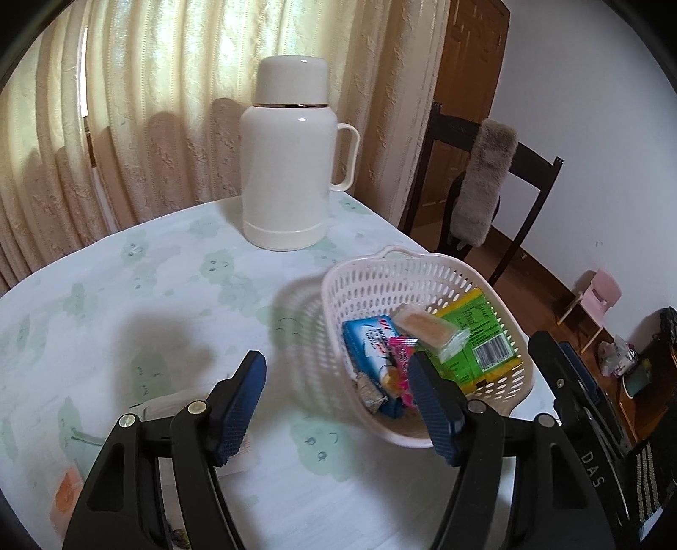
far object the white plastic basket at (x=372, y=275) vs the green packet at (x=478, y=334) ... The white plastic basket
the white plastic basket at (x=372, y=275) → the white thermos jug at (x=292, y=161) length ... 6.0 inches
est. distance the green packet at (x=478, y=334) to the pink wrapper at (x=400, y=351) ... 2.8 inches
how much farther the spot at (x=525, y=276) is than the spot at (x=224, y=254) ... 55.3 inches
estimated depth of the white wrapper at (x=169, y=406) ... 6.7 inches
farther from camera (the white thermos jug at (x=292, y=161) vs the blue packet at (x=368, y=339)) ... The white thermos jug
